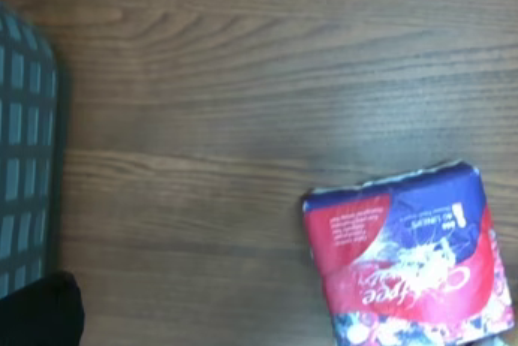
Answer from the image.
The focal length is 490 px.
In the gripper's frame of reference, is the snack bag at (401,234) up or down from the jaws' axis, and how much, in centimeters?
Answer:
14.9 cm down
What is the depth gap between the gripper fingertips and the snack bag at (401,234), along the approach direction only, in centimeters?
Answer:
20.9 cm
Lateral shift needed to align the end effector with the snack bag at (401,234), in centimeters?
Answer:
5.3 cm right
